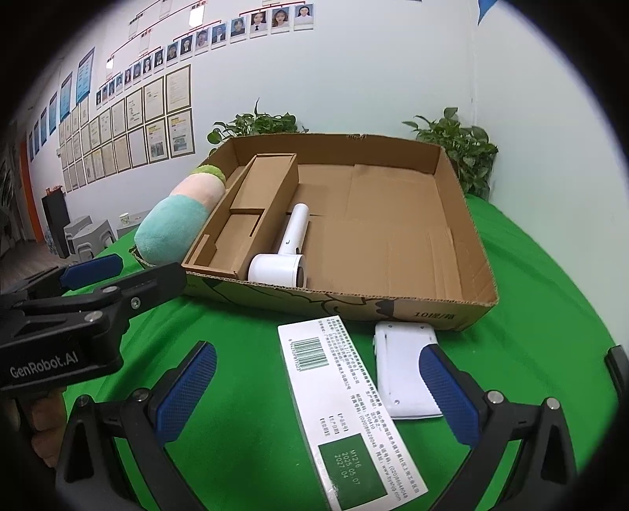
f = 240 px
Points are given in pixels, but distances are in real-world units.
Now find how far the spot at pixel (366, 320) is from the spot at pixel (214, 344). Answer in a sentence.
The actual distance between the spot at pixel (214, 344) and the spot at pixel (366, 320) is close to 0.172 m.
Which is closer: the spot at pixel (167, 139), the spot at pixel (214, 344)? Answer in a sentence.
Out of the spot at pixel (167, 139) and the spot at pixel (214, 344), closest to the camera is the spot at pixel (214, 344).
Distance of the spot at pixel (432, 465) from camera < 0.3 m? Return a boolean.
true
